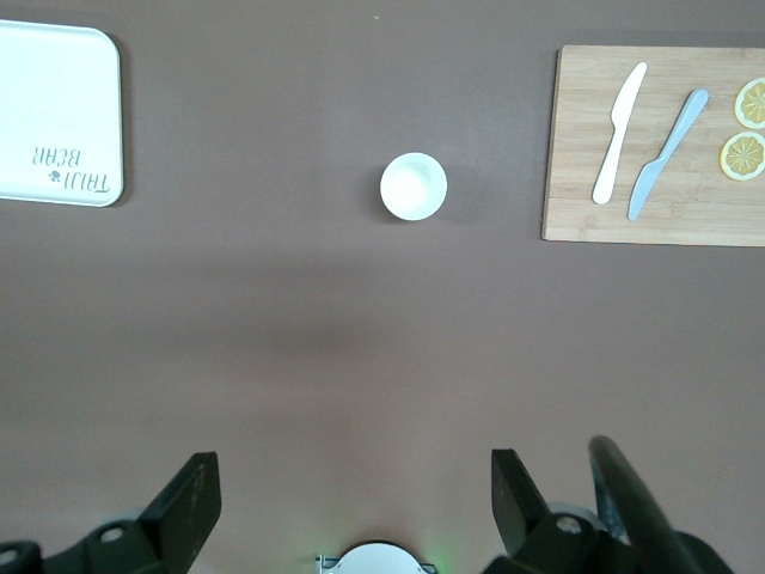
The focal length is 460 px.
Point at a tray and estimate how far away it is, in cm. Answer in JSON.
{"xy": [53, 113], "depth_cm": 59.8}
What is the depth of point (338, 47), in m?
0.58
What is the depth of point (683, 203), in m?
0.59
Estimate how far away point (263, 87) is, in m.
0.59
